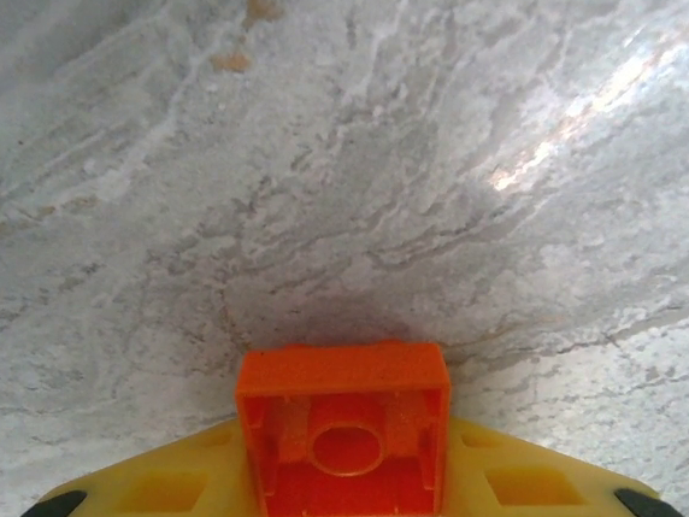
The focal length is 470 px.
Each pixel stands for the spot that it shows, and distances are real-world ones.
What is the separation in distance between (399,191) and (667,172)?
3.9 centimetres

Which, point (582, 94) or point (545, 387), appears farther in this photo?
point (545, 387)

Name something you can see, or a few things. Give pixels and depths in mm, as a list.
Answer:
- orange brick (345, 429): 81 mm

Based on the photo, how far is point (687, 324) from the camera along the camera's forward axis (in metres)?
0.08

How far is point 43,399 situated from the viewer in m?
0.09

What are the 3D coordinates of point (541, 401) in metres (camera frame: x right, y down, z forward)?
(0.037, 0.027, 0.088)

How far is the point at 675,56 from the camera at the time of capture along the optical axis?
0.06 metres

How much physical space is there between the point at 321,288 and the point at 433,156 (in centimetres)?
2.7

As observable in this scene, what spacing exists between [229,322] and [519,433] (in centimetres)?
6.0

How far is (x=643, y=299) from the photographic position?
0.08 metres

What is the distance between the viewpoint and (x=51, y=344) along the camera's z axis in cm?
8.1

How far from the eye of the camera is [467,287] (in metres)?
0.08

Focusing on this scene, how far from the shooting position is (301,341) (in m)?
0.08

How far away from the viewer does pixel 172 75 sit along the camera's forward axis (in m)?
0.06

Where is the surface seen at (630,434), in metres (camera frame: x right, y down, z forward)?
(0.057, 0.035, 0.092)

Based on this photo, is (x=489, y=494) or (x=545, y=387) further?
(x=545, y=387)

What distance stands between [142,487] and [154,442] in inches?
1.08
